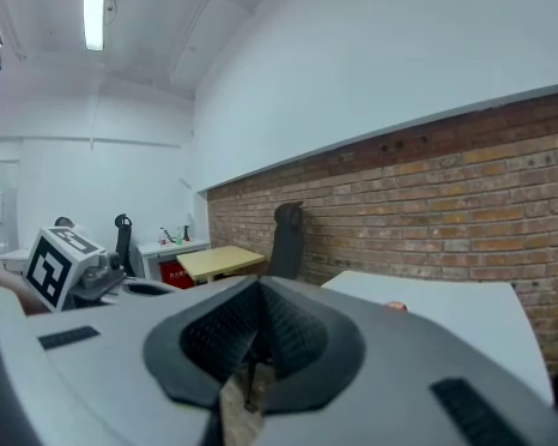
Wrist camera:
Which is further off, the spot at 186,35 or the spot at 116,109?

For the spot at 186,35 versus the spot at 116,109, the deeper object is the spot at 116,109.

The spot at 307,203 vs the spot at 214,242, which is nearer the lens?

Out of the spot at 307,203 and the spot at 214,242, closest to the camera is the spot at 307,203.

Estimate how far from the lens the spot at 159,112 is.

Seen from the camera, the spot at 159,112 lies at a depth of 180 cm.

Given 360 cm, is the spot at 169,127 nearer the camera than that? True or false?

true

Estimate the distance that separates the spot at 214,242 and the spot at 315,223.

Straight-line distance, the spot at 214,242 to the spot at 315,223: 151 cm.

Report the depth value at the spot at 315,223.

The distance from the camera to the spot at 315,223 comes out to 110 cm.

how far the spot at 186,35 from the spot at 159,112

The spot at 159,112 lies at a distance from the spot at 186,35 of about 103 cm.

